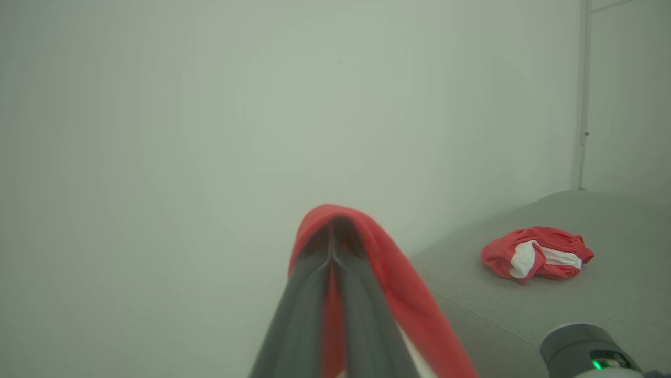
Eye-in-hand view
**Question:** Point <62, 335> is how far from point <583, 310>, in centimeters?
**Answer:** Roughly 98.2 centimeters.

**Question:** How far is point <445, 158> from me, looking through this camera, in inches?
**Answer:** Looks like 36.0 inches.

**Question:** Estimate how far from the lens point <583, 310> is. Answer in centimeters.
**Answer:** Somewhere near 42.3 centimeters.

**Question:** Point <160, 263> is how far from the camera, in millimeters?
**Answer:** About 538 millimeters.

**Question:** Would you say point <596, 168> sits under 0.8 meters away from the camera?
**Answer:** No

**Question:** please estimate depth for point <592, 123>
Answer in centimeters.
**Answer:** It's 131.4 centimeters away.

